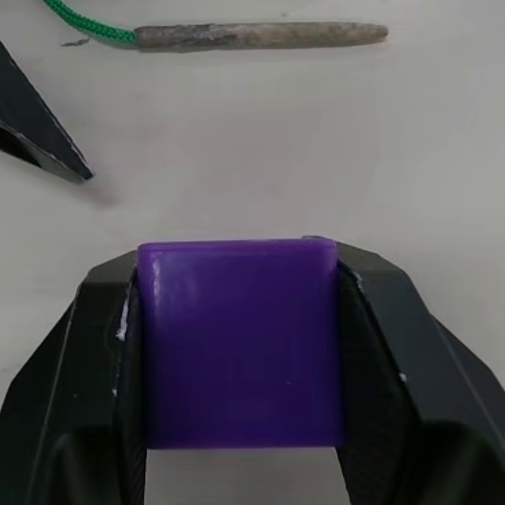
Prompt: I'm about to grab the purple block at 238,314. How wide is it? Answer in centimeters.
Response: 2.8cm

